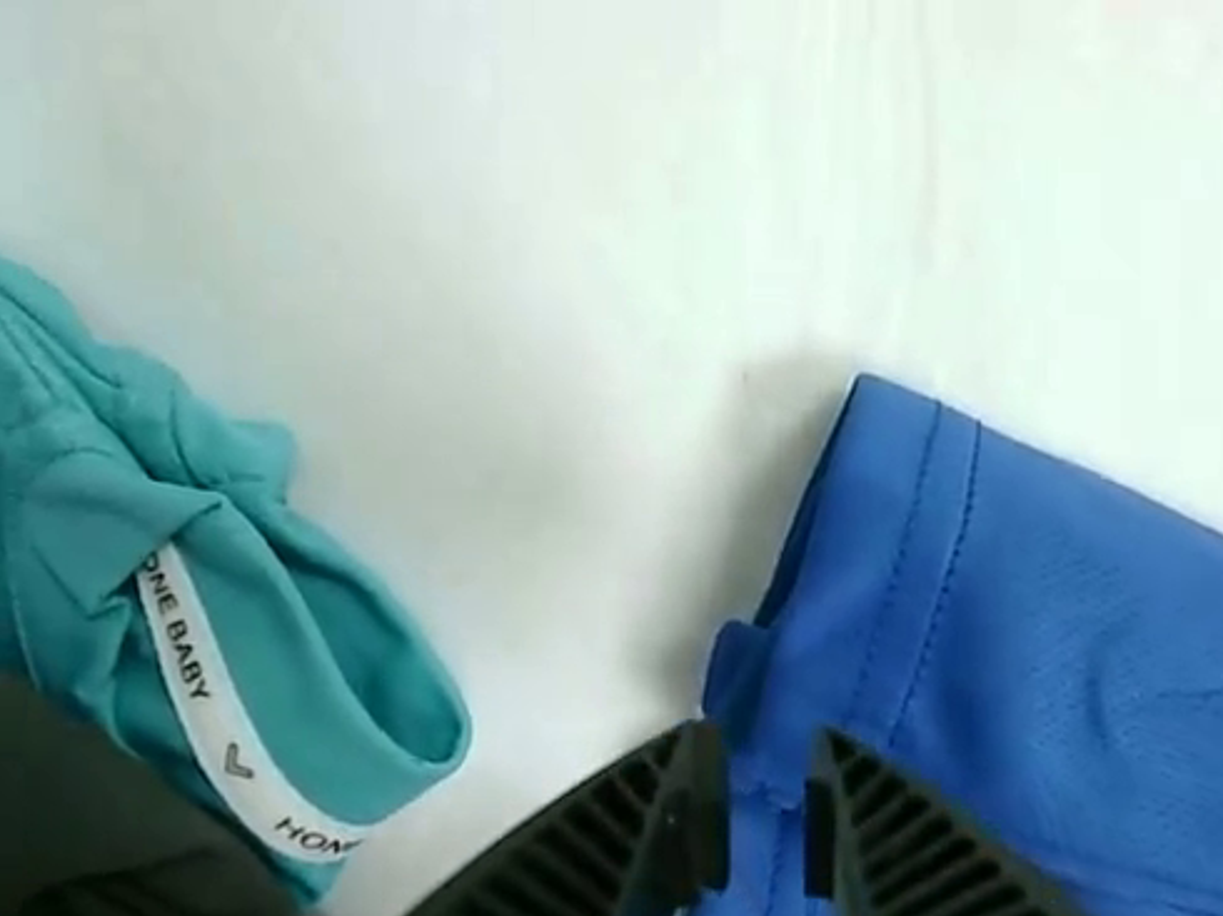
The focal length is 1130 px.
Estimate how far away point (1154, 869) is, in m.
0.147
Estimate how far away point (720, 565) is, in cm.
16.9
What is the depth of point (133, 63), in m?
0.163
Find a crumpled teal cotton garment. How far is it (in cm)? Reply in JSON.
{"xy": [218, 615], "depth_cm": 15.8}
